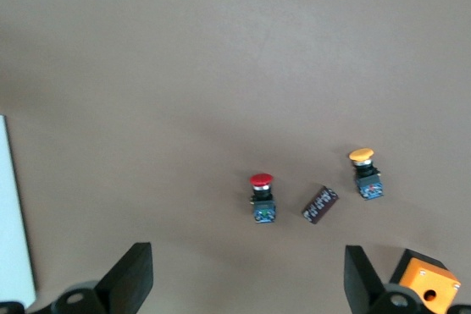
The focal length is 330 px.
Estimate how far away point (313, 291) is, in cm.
59.5
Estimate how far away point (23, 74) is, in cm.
55.2
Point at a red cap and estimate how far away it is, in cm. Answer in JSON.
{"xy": [260, 179], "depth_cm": 53.9}
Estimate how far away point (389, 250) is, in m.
0.58
